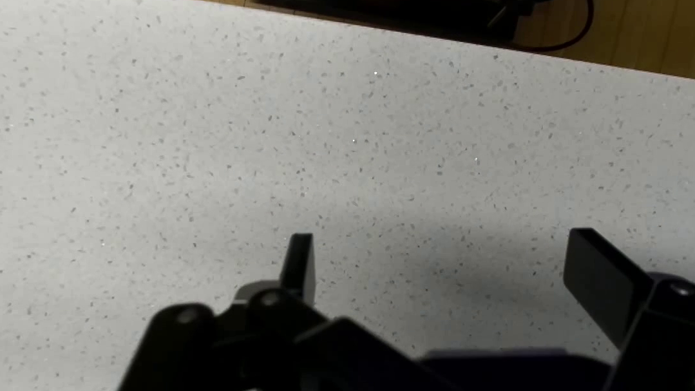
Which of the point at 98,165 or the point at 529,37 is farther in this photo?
the point at 529,37

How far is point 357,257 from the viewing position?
30.0 centimetres

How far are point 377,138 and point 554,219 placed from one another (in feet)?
0.40

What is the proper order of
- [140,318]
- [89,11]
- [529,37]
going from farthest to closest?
[529,37]
[140,318]
[89,11]

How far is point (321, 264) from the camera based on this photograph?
0.30 meters

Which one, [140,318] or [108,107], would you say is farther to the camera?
[140,318]

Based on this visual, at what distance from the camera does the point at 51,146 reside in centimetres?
28.9

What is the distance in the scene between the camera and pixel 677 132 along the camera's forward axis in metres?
0.28

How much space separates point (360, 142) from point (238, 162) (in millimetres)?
76

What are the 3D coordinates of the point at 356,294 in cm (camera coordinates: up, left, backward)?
(-6.4, -0.6, -30.4)

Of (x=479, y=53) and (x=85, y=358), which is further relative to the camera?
(x=85, y=358)

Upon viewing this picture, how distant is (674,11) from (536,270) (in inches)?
45.06

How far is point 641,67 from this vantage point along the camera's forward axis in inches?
44.50

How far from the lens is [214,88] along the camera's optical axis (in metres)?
0.28

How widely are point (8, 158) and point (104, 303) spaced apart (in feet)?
0.35

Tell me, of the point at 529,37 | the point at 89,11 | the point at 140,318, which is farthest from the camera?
the point at 529,37

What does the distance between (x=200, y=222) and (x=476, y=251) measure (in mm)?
176

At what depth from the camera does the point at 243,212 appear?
296 mm

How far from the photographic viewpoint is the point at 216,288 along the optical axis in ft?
1.00

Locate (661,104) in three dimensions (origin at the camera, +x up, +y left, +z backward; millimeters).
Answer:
(55, -190, -283)

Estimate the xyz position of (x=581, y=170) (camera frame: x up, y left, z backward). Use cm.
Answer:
(1.6, -14.5, -29.0)

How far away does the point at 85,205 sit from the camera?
0.969 feet

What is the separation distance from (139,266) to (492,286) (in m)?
0.23
